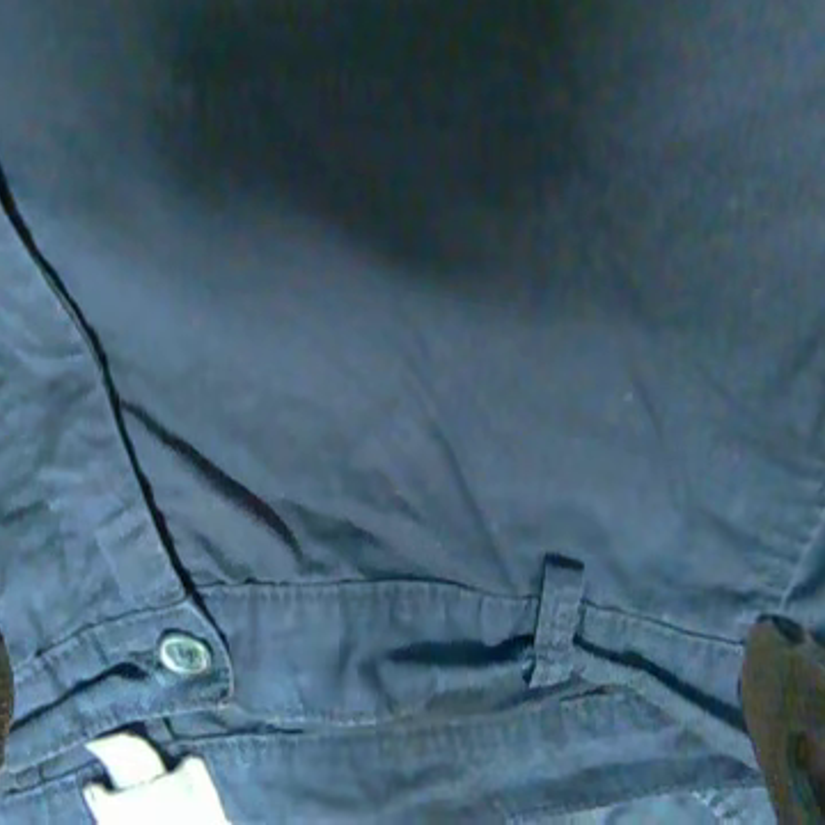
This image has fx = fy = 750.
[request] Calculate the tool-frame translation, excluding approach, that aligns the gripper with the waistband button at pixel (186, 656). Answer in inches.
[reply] The sideways and vertical offset from the gripper's axis to the waistband button at pixel (186, 656) is 2.2 inches to the left and 3.6 inches down.
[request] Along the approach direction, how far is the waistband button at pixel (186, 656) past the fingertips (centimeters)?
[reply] Only counting the approach direction, the waistband button at pixel (186, 656) is forward of the fingertip plane by 10.2 centimeters.
